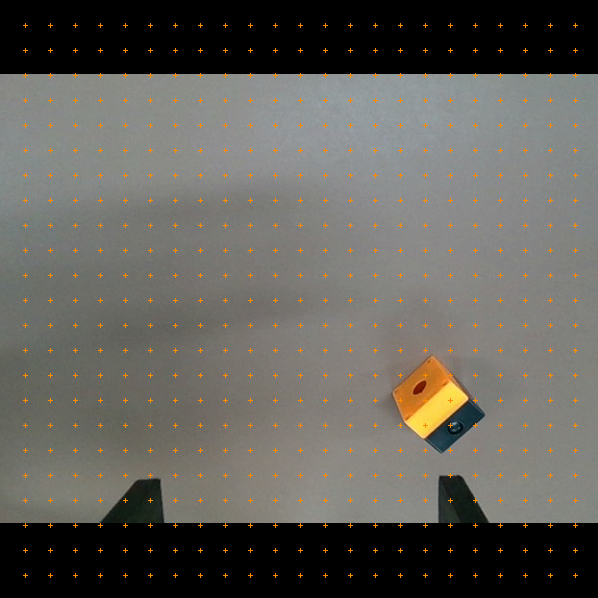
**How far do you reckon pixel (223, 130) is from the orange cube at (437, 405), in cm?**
37.7

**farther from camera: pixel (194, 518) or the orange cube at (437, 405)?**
pixel (194, 518)

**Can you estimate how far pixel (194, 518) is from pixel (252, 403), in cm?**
20.0

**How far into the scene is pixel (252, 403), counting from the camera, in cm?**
59.5

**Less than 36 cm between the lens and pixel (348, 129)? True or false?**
False.

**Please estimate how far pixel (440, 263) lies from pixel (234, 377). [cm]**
28.5

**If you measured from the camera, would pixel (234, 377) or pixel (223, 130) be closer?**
pixel (223, 130)

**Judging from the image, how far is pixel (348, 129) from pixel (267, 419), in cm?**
36.1

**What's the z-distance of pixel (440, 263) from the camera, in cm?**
54.2

